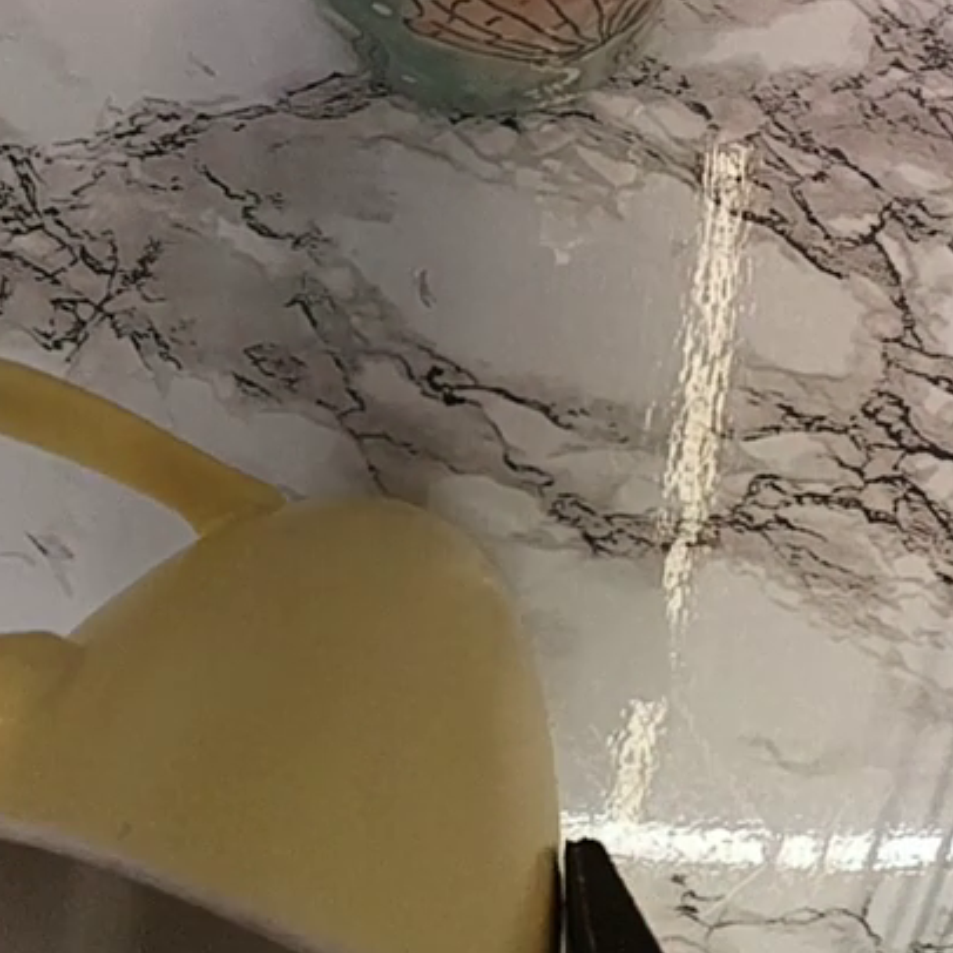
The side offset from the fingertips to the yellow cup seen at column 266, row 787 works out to 22 mm left.
